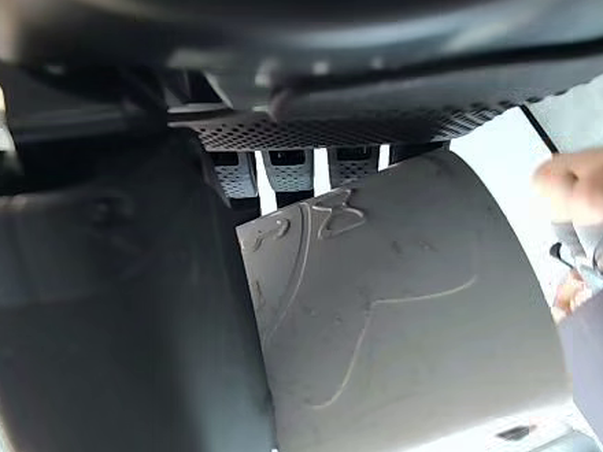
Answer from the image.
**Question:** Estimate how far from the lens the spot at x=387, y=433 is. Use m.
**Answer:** 0.079m

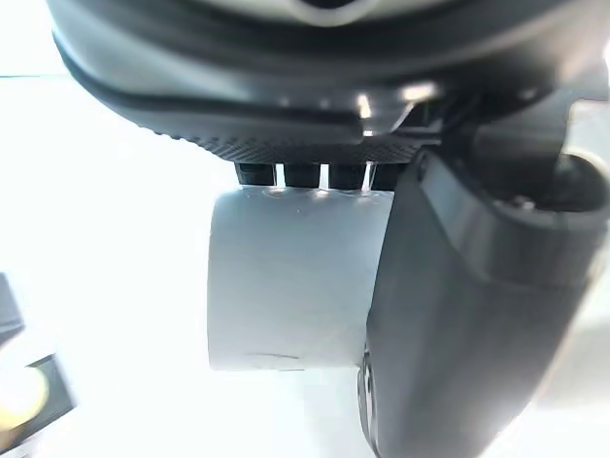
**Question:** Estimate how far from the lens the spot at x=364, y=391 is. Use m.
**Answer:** 0.083m

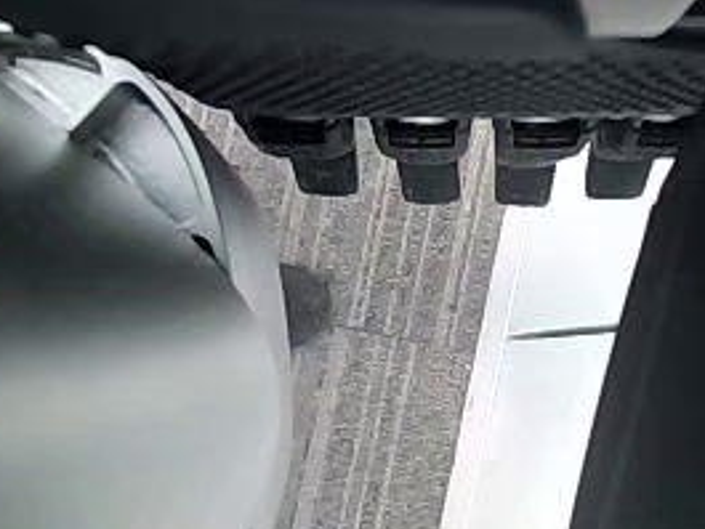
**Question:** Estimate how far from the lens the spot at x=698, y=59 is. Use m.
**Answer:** 0.059m

